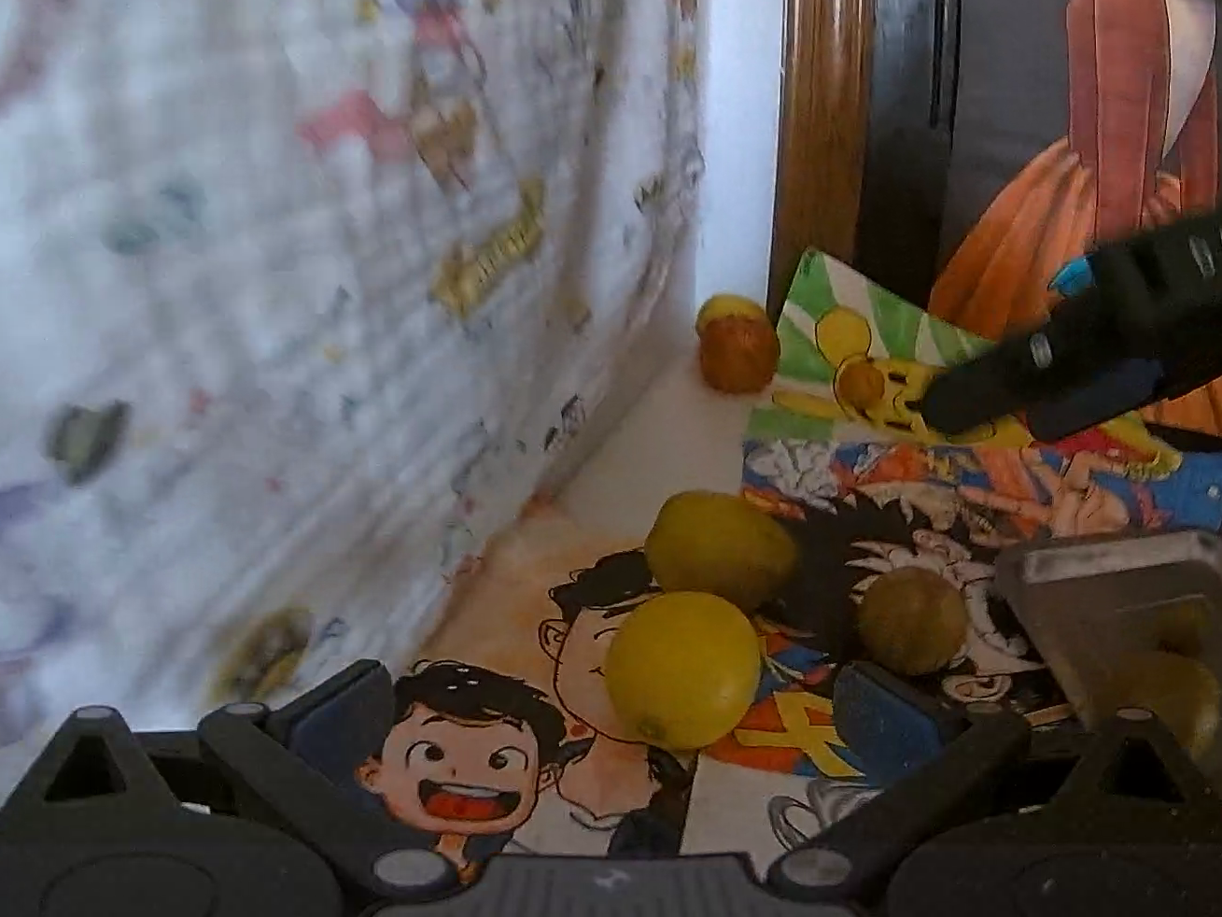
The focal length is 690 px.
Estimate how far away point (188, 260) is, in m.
0.108
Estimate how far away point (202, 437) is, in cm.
12.3
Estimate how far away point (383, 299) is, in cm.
16.7
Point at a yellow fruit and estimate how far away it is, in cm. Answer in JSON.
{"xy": [682, 666], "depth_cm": 23.0}
